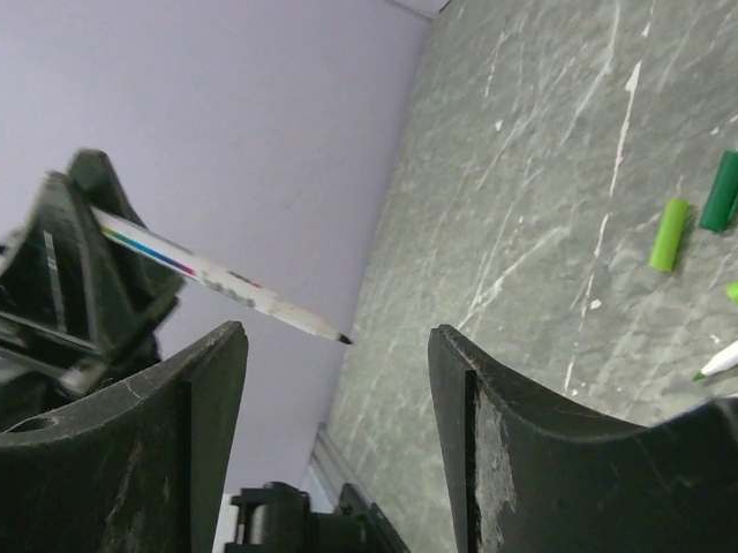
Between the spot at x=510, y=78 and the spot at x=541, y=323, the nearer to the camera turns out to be the spot at x=541, y=323.
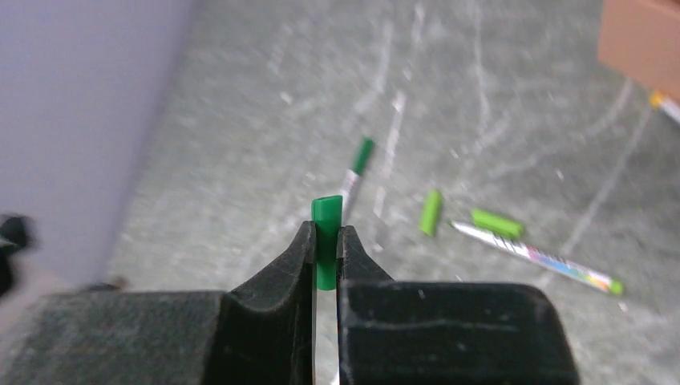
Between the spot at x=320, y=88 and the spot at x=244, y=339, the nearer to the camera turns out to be the spot at x=244, y=339.
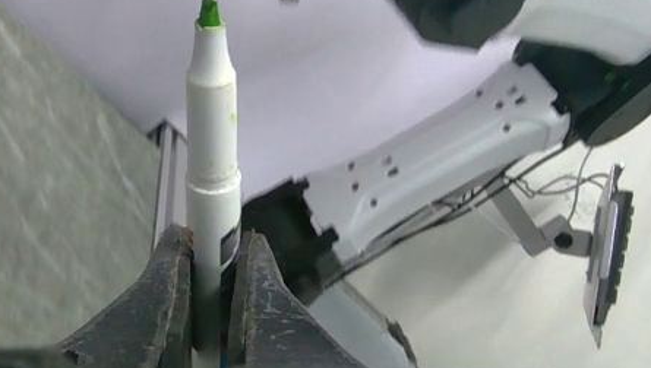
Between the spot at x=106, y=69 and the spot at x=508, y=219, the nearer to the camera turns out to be the spot at x=106, y=69.
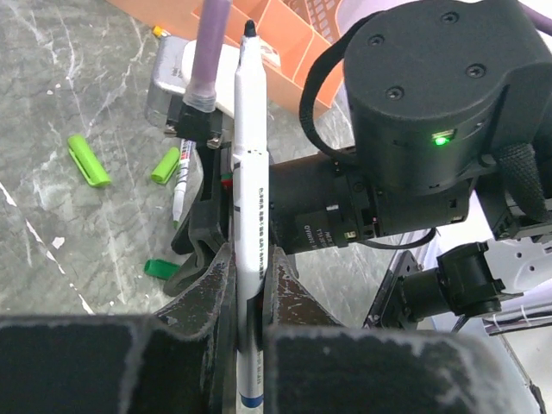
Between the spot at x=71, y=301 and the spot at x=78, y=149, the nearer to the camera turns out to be the spot at x=71, y=301.
